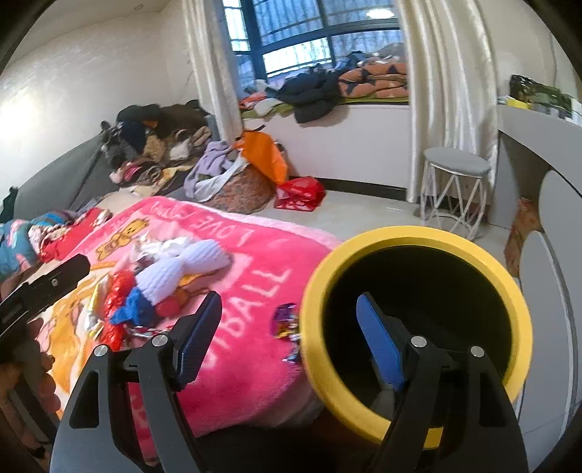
Point 276,159 vs point 429,88: how much deeper into the scene is the first?
about 3 ft
What is the distance between the camera and point 334,183?
about 5 ft
Determine whether point 163,145 or point 324,94 is closer to the camera.
point 324,94
Given 3.1 ft, is point 164,134 nearer the camera than that?
no
Estimate how far from the lens point 340,156 is.
about 5 ft
